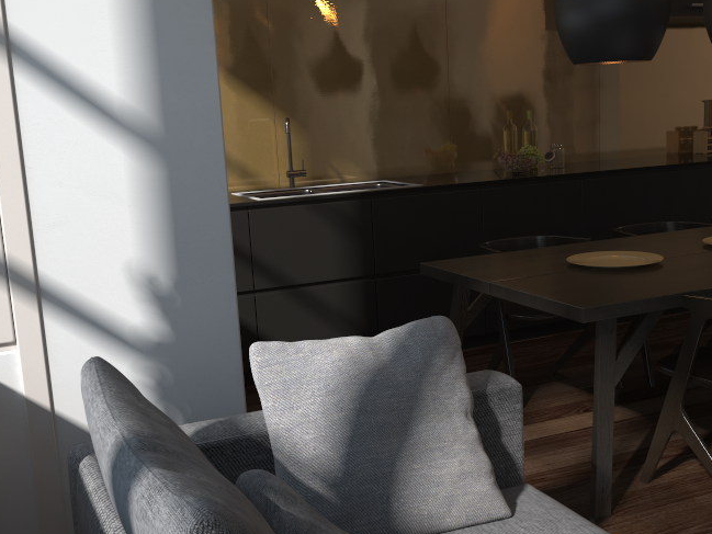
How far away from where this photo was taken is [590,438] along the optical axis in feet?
12.1

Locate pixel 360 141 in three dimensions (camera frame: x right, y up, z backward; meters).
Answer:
(0.03, 0.71, -5.51)

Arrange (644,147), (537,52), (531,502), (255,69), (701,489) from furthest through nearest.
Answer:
(644,147) > (537,52) > (255,69) > (701,489) > (531,502)

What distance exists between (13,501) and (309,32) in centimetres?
362

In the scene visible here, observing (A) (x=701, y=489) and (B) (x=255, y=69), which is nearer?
(A) (x=701, y=489)

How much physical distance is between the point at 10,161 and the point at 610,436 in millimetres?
1929

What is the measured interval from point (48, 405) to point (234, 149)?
3156mm

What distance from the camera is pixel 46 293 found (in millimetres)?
2193

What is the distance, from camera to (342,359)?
199 centimetres

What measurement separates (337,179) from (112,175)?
331 centimetres

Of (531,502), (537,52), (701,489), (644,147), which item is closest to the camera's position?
(531,502)

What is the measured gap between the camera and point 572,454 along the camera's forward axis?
354 cm

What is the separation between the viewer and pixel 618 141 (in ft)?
20.3

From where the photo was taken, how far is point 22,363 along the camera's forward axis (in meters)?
2.18

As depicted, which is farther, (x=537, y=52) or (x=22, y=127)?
(x=537, y=52)

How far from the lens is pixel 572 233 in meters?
5.30

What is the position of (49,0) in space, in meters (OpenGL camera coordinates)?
(-0.65, 0.57, -2.12)

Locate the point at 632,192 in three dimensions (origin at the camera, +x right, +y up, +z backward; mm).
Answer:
(1559, 421, -5425)

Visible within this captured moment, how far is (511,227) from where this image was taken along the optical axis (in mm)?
5144

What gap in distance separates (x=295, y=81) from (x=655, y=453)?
2991mm

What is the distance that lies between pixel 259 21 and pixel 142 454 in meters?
4.17

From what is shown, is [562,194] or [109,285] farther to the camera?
[562,194]

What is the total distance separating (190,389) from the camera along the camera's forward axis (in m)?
2.35
